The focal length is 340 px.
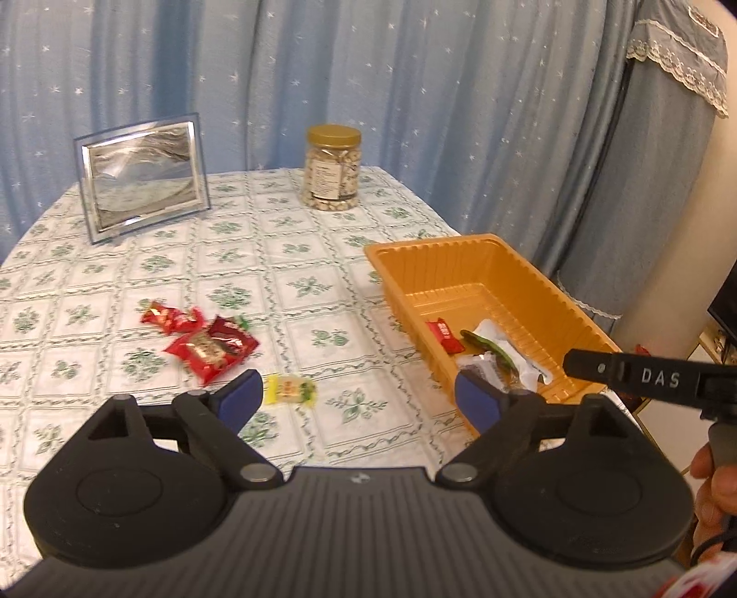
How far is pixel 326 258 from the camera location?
1.553ft

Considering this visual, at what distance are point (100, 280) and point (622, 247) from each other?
1.438 meters

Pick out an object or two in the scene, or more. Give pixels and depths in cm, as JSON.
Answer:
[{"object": "small yellow packet", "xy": [290, 390], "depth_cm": 29.1}, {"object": "orange plastic tray", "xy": [530, 272], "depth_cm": 40.4}, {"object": "gold lid", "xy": [334, 136], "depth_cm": 52.6}]

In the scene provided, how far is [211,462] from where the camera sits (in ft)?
0.215

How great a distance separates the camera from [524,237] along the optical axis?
4.126 ft

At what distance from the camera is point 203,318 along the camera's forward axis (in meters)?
0.355

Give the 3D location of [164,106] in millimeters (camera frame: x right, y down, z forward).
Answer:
(-455, -432, 625)

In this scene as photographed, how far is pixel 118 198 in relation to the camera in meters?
0.428

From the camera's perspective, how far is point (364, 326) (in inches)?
15.10

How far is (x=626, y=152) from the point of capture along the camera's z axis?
84.1cm

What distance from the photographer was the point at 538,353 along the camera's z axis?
0.376 meters

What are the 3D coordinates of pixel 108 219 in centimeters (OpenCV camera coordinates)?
(-39.2, -11.3, 42.4)

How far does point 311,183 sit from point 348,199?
0.071 meters

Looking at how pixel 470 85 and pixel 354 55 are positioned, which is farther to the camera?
pixel 470 85

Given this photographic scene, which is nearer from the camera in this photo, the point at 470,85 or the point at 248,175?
the point at 248,175

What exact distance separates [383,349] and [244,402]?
0.256 metres

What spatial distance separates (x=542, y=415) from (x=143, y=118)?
864 mm

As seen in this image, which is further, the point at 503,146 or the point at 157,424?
the point at 503,146
